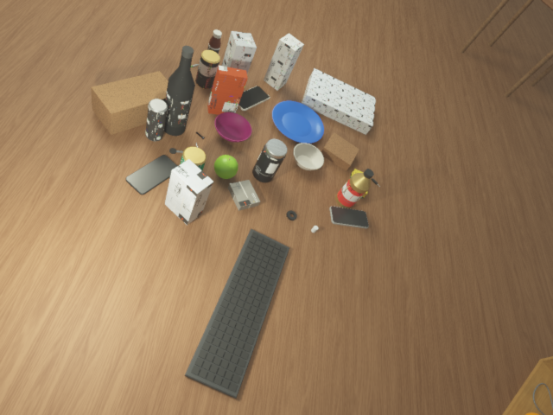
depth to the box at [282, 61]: 143 centimeters.
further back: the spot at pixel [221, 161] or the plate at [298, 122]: The plate at [298, 122].
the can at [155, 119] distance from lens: 110 centimeters.
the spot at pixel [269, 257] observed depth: 109 centimeters.
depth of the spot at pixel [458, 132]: 183 centimeters.
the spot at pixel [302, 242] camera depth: 118 centimeters.
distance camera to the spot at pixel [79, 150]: 108 centimeters.
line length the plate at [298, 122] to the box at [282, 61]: 23 centimeters.
